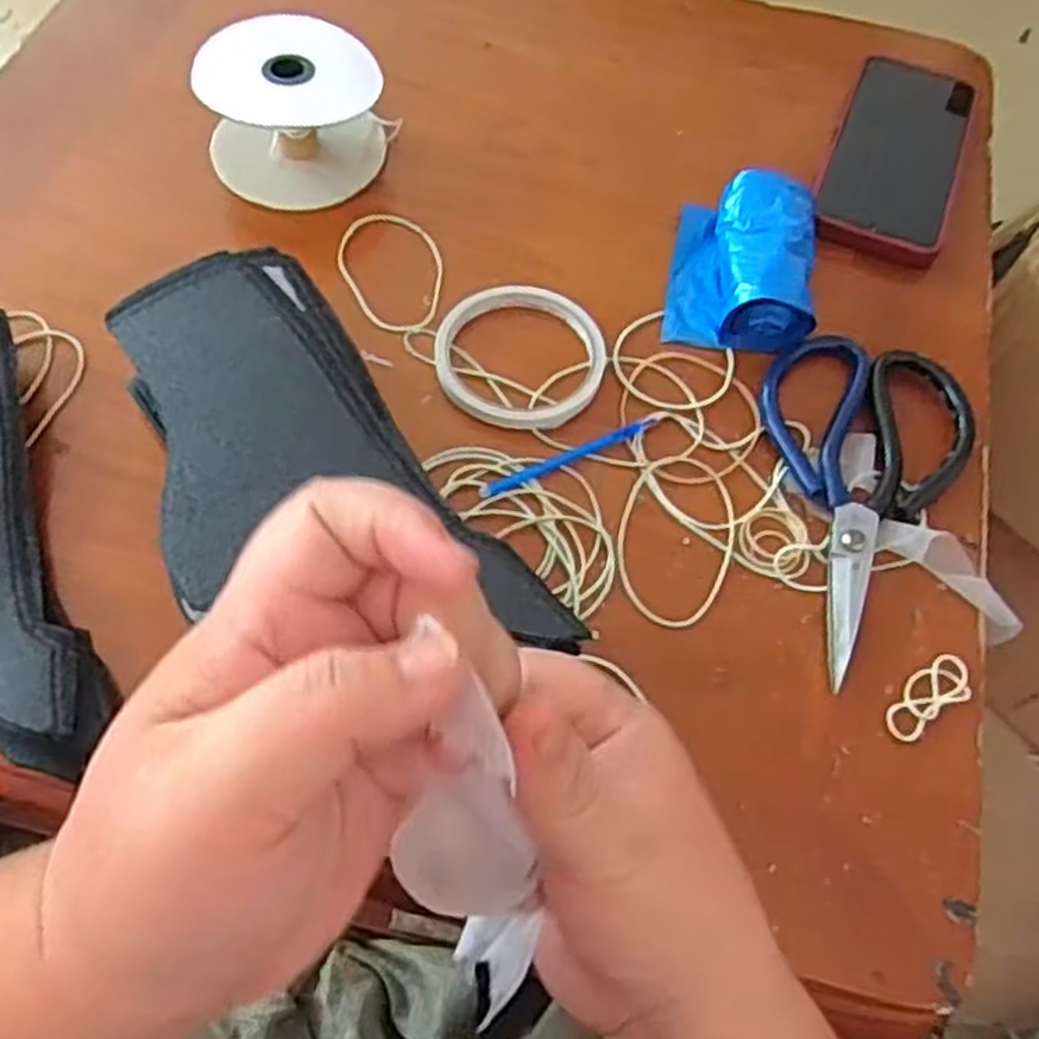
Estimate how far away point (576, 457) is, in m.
0.464
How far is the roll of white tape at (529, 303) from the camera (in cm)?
49.0
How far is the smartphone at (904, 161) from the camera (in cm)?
58.4
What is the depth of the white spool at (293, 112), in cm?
54.1
